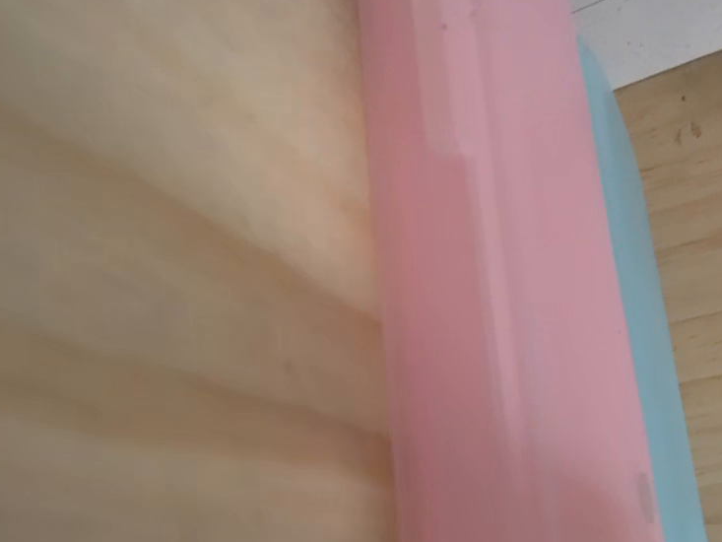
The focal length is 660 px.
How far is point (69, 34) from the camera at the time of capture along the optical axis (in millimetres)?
69

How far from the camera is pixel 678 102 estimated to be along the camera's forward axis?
251 millimetres

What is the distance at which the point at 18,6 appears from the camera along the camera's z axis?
66 mm

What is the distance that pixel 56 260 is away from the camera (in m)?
0.063

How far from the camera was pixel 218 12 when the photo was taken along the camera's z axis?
87 millimetres

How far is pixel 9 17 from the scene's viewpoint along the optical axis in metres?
0.065

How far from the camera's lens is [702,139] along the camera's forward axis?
0.784 feet
